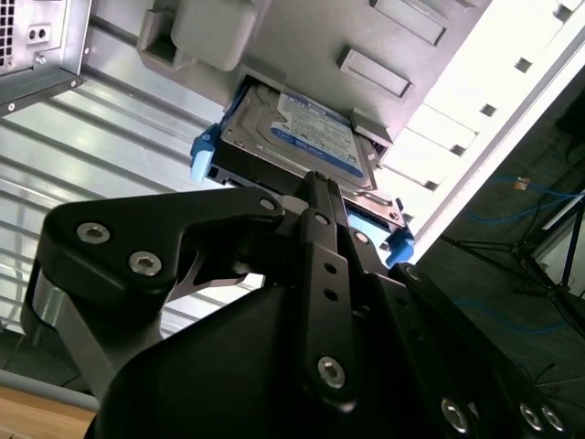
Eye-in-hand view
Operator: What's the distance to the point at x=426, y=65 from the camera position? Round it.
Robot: 28 cm, roughly.
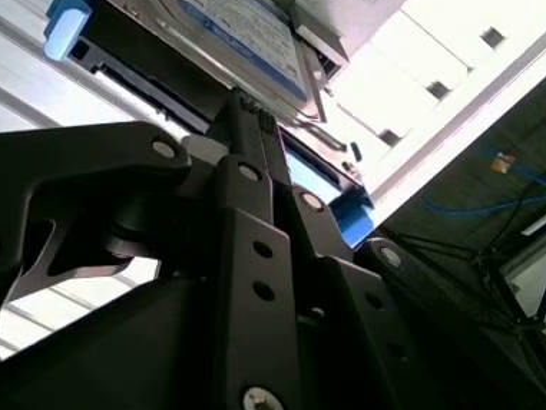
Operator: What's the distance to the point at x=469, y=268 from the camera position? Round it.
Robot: 147 cm, roughly.
